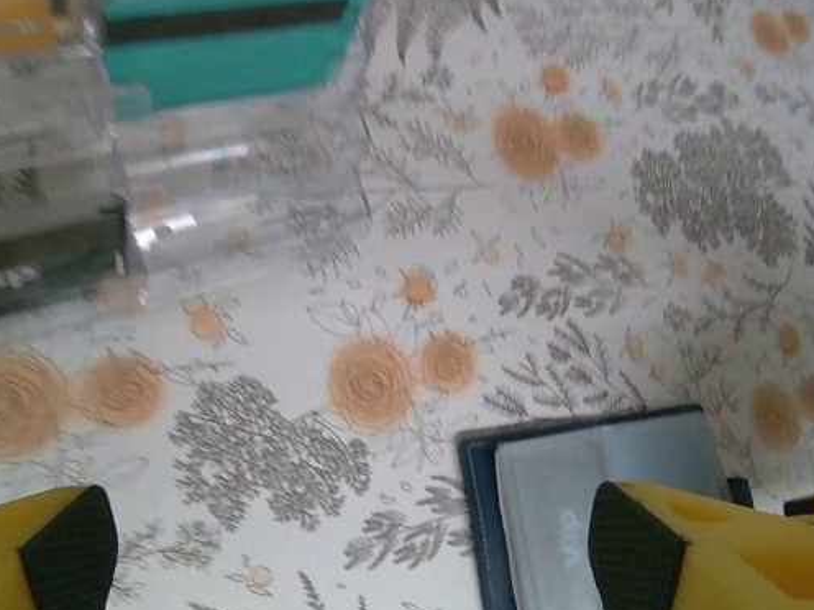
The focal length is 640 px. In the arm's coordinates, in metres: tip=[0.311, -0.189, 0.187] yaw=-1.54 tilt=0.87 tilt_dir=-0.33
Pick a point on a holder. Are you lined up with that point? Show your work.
Holder: pixel (550, 555)
Where the gripper would land if lowered straight down: (178, 511)
Gap right in the image ≈ 0.164 m
Gap up in the image ≈ -0.021 m
Image right, in the arm's axes = (cos(yaw), sin(yaw)) = (cos(-1.54), sin(-1.54)) = (0.031, -1.000)
Image up, in the arm's axes = (-sin(yaw), cos(yaw)) = (1.000, 0.031)
Move = gap right × image right + gap up × image up = 0.164 × (0.031, -1.000) + (-0.021) × (1.000, 0.031) = (-0.016, -0.165) m
Goal = tip + move = (0.311, -0.189) + (-0.016, -0.165) = (0.295, -0.354) m
Distance to move = √((-0.016)² + (-0.165)²) = 0.166 m
Lined up (within 0.02 m)? 0.166 ≥ 0.02, so no
